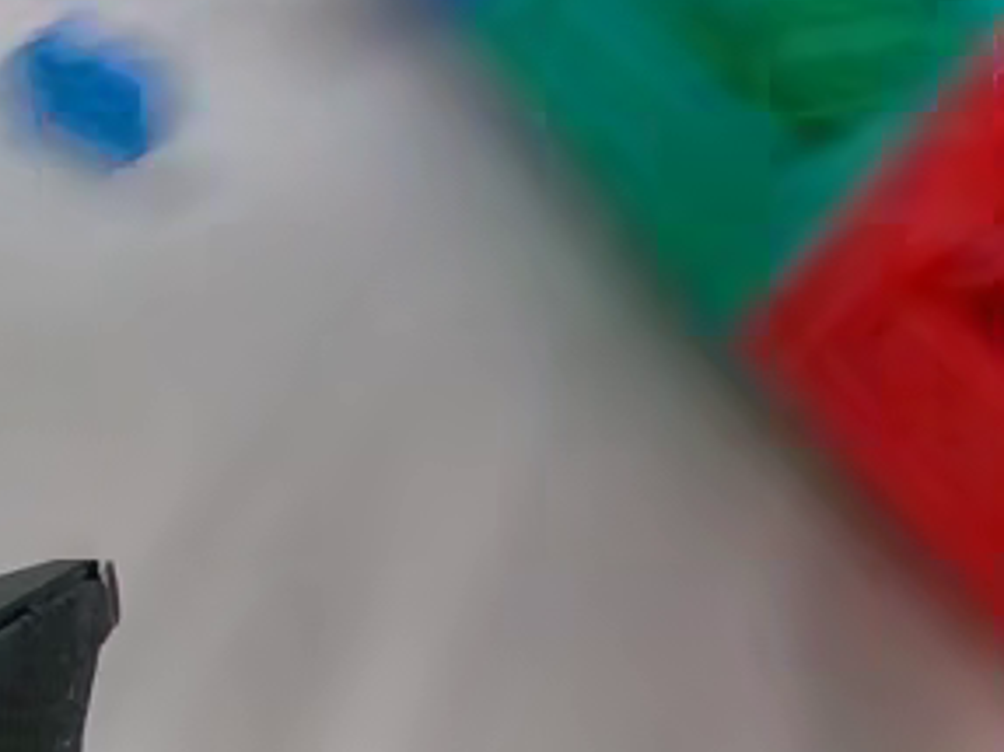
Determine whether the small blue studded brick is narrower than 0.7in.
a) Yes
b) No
b
